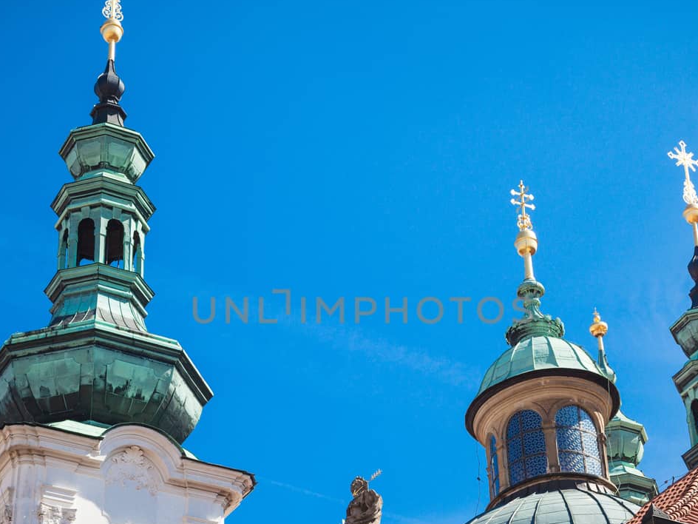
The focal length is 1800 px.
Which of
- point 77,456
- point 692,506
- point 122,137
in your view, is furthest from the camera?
point 122,137

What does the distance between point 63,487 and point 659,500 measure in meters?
16.8

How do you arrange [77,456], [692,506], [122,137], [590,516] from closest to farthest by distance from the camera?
[692,506], [590,516], [77,456], [122,137]

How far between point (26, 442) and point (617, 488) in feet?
35.1

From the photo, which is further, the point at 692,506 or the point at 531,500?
the point at 531,500

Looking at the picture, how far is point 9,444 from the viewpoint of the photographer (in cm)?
3228

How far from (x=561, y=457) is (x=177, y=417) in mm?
7841

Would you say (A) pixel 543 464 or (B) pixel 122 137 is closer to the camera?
(A) pixel 543 464

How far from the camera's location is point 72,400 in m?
34.2

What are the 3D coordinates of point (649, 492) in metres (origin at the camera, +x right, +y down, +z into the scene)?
(6.93, 5.31, 41.43)

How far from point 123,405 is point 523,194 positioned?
9.63 m

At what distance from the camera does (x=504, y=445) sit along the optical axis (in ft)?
107

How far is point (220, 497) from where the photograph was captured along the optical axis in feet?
112

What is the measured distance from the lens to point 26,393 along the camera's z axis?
3424 centimetres

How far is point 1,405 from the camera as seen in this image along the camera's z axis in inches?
1364

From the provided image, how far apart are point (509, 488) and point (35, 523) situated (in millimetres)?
8373

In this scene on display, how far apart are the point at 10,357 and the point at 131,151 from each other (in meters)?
6.67

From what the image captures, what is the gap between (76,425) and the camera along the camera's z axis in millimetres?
33561

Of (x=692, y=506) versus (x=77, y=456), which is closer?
(x=692, y=506)

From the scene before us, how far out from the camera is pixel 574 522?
27.1 metres

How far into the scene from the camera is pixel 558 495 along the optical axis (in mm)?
28958

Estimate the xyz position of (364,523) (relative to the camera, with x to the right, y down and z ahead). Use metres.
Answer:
(0.20, 3.41, 23.42)

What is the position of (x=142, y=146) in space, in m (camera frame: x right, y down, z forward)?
(-4.55, -2.53, 39.82)
